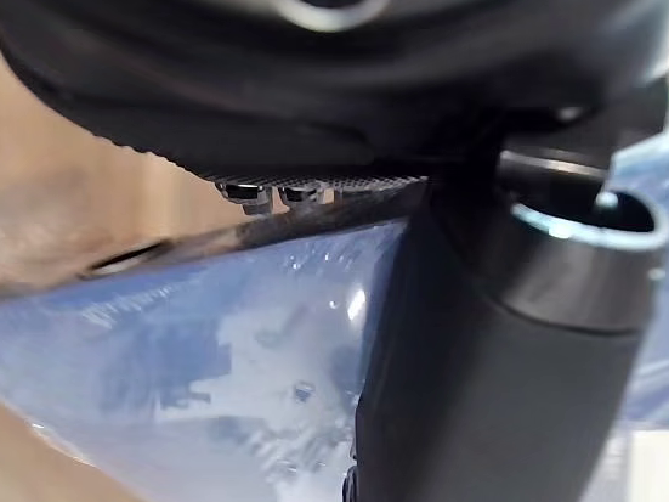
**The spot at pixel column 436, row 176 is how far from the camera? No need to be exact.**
About 6 centimetres from the camera.

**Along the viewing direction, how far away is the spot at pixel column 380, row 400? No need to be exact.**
7 centimetres or so.

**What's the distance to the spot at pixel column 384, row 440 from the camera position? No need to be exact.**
Close to 7 centimetres.

